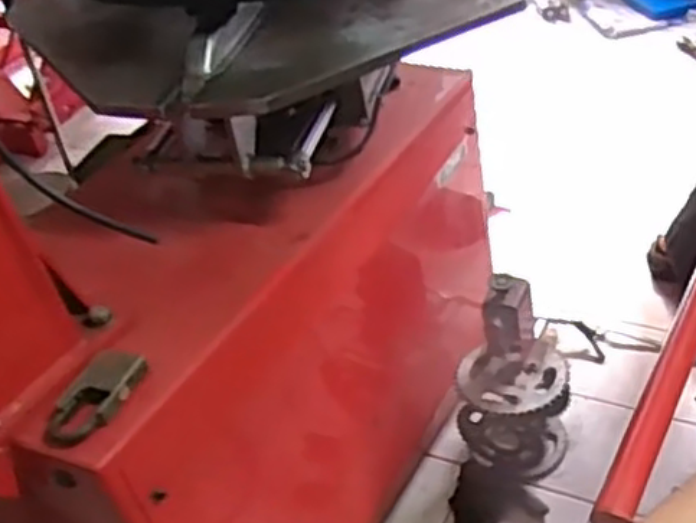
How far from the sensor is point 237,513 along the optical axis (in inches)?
54.79

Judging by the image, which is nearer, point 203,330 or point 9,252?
point 9,252

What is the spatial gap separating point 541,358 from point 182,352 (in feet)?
2.048

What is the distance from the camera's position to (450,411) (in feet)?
4.948

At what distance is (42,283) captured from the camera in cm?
91.9

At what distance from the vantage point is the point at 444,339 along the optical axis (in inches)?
58.33

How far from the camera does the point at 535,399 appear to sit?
4.317 feet

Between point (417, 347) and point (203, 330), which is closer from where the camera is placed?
point (203, 330)

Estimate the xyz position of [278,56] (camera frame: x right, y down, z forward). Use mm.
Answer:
(-67, -214, 1009)

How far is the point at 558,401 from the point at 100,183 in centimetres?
72.4

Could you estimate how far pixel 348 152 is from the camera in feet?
3.792

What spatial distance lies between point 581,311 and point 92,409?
0.980m

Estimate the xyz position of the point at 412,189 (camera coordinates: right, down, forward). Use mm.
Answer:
(89, -94, 1221)

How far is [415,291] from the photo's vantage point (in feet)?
4.830

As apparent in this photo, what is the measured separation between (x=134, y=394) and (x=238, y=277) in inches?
7.56

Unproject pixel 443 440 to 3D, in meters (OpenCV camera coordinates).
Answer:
(0.158, 0.295, 1.483)

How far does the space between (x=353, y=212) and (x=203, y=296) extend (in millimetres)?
204

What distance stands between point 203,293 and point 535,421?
1.891 ft

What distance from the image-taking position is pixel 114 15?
1.099 metres

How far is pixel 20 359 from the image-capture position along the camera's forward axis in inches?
36.19

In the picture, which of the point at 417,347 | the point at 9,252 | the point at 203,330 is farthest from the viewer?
the point at 417,347

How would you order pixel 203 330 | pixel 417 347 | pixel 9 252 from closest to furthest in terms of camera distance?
pixel 9 252 < pixel 203 330 < pixel 417 347
